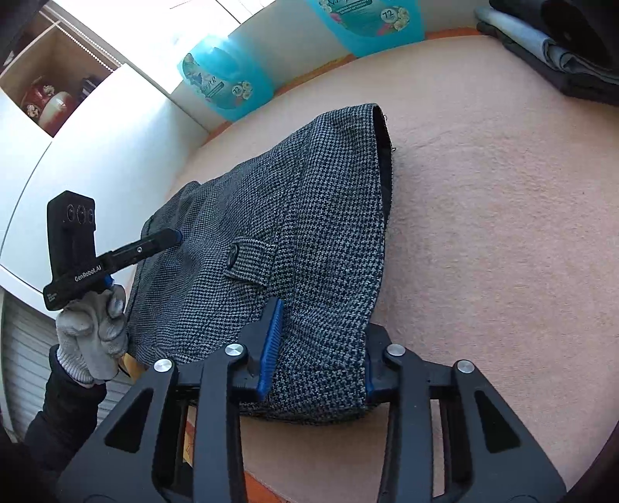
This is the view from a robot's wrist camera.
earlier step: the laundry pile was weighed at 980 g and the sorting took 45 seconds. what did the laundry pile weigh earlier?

980 g

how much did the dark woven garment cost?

can't tell from the photo

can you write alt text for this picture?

two black grippers, one held by a gloved hand, handle a dark patterned garment on a soft pinkish-beige surface.

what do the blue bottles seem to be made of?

they look like they're made of plastic.

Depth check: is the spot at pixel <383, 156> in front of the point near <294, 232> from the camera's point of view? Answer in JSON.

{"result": false}

